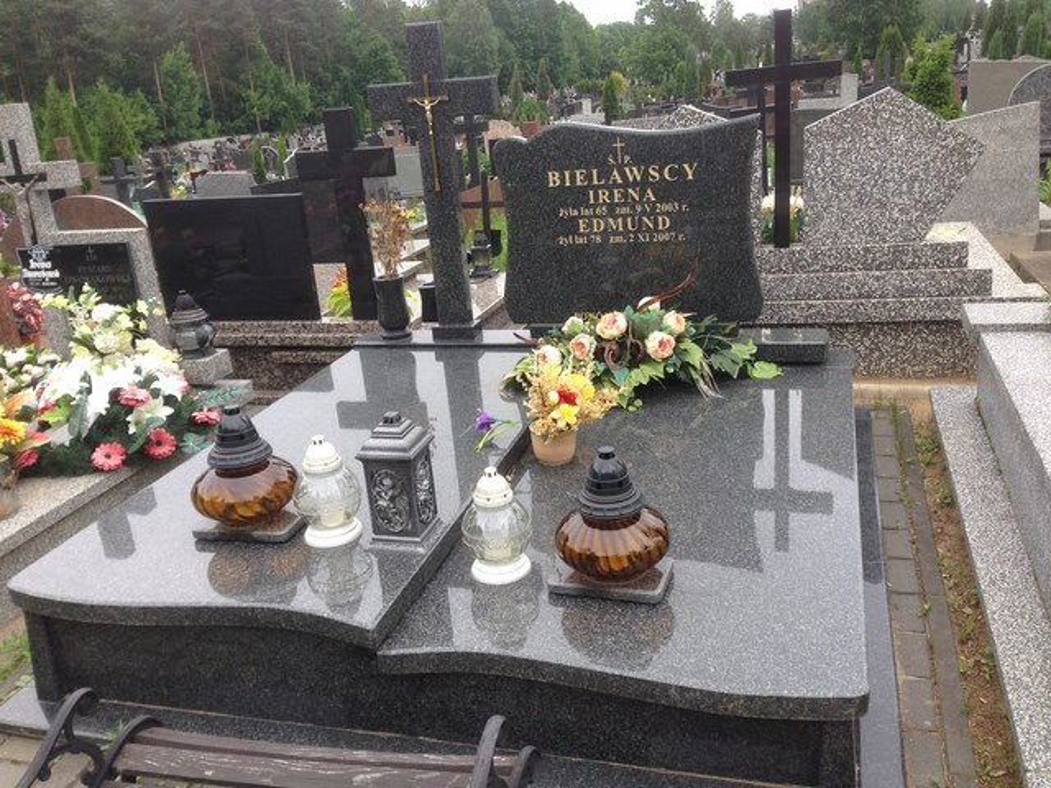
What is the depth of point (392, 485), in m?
2.246
